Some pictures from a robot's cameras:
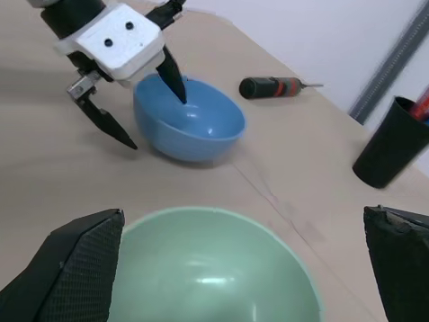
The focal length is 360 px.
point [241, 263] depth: 27 cm.
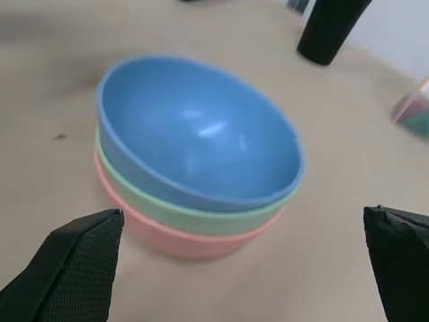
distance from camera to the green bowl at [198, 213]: 19 cm.
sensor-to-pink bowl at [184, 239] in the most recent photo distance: 20 cm.
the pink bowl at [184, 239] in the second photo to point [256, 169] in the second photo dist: 10 cm.
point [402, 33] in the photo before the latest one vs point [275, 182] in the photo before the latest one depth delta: 45 cm.
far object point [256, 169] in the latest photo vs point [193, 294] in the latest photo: Point [256, 169] in the latest photo.
